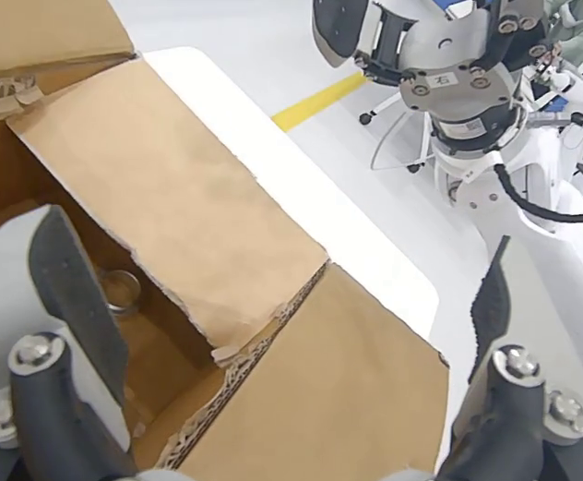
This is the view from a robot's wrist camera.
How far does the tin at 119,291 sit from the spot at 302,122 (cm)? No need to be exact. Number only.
193

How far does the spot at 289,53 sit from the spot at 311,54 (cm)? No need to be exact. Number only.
23

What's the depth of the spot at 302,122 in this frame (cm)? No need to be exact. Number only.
220

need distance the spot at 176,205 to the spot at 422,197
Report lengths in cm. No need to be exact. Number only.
233

